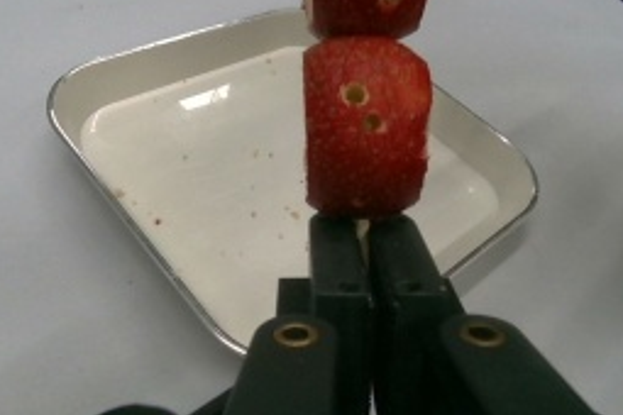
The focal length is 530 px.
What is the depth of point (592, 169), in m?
0.254
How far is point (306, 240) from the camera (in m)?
0.190
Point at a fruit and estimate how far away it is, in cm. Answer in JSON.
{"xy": [365, 74], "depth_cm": 8.7}
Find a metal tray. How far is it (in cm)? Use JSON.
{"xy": [174, 115], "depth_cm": 22.0}
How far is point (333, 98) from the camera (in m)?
0.088
